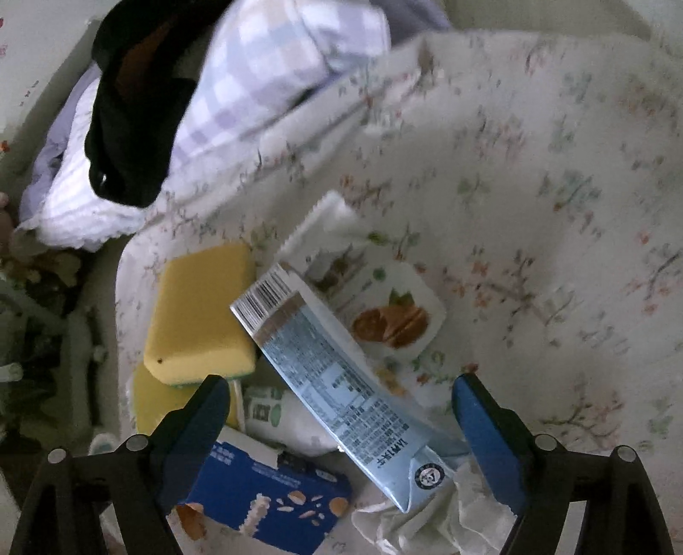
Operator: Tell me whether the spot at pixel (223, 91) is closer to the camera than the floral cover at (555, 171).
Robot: no
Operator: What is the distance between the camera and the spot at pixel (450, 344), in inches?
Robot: 5.9 inches
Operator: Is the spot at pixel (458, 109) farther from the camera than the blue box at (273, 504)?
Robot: yes
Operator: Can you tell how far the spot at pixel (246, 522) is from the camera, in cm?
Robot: 11.8 centimetres
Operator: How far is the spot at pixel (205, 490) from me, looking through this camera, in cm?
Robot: 12.0 centimetres
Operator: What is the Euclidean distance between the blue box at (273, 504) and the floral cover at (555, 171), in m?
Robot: 0.265 metres
